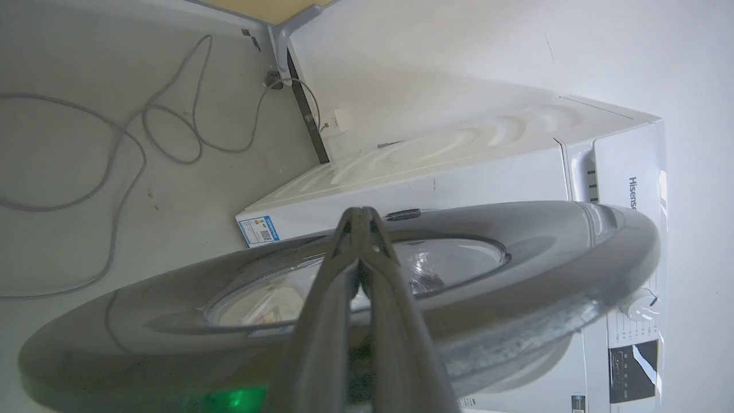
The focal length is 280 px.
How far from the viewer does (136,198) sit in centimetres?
54.5

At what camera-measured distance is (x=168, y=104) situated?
632 millimetres

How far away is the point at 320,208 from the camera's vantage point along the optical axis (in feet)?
2.214

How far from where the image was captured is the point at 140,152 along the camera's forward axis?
1.856 feet

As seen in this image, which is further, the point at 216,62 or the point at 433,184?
the point at 216,62

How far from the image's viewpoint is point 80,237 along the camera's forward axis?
460 millimetres

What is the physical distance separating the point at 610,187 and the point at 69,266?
103.2cm

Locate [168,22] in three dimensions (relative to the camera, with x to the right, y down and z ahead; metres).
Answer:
(-0.473, -0.436, 0.657)

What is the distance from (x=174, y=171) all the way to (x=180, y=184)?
33 millimetres

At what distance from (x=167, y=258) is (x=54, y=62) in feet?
1.339

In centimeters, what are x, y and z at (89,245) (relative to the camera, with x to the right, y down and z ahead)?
(-47.6, 7.7, 47.0)

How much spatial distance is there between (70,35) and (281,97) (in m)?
0.572

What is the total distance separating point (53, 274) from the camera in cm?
42.0

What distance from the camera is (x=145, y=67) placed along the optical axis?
1.964 feet

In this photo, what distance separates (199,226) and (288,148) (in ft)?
1.376

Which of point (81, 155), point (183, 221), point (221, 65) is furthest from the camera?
point (221, 65)

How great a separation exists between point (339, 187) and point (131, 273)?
0.458 m

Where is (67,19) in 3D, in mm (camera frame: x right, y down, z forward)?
(-550, -339, 481)

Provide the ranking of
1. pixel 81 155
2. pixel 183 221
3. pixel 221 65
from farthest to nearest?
pixel 221 65, pixel 183 221, pixel 81 155

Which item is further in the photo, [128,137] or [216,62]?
[216,62]

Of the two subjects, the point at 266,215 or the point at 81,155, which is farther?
the point at 266,215

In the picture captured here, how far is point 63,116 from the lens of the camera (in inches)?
18.14

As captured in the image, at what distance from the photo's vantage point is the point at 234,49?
2.730 feet
